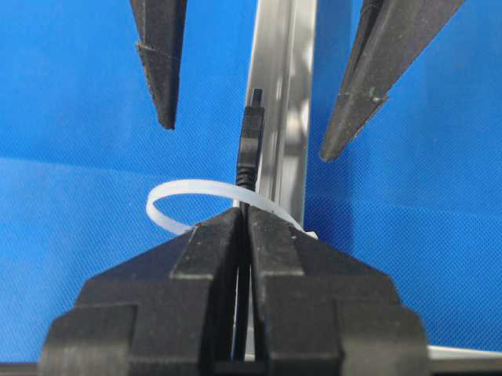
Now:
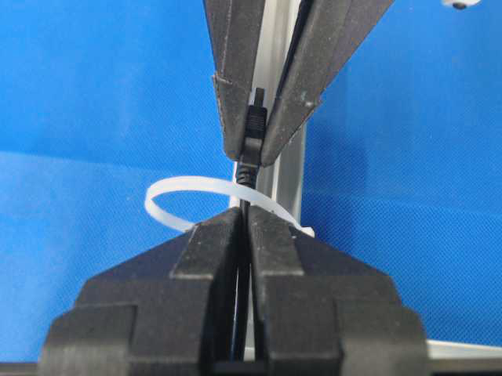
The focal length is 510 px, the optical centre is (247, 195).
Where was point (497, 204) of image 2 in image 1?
out of view
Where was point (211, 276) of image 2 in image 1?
on the gripper
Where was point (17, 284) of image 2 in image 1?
[18, 291]
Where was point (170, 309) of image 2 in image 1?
on the gripper
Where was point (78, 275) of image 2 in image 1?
[79, 281]
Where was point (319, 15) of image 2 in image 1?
moved
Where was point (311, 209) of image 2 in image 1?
[314, 214]
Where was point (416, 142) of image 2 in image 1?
[420, 145]
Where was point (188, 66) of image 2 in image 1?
[190, 71]
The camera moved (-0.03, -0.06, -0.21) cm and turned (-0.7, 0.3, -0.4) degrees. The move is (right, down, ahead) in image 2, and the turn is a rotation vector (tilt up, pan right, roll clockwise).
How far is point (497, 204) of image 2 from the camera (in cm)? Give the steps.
In image 1: out of view, so can't triangulate
Estimated depth ≈ 23.6 cm
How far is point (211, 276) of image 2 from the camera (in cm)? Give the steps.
In image 1: it moves with the camera, so can't triangulate
Estimated depth ≈ 8.8 cm
